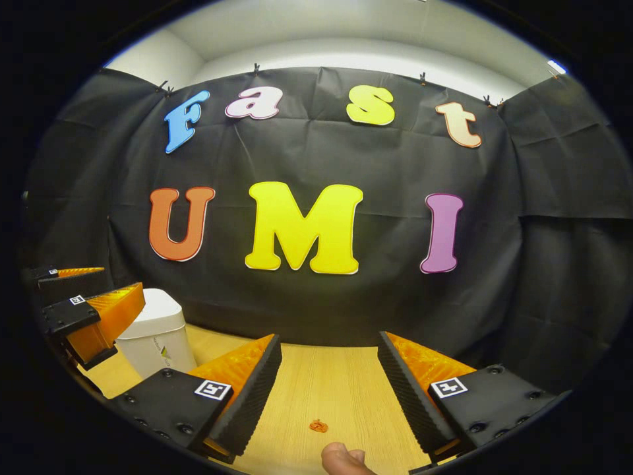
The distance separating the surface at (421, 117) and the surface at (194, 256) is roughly 42.4in.
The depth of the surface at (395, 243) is 25.3in.
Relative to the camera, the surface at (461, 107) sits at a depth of 24.4in.
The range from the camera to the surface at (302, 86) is 27.2in.
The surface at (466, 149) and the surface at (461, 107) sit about 11.5in from each other.
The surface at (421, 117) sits 25.9in from the camera.
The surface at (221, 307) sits 27.0in from the camera.
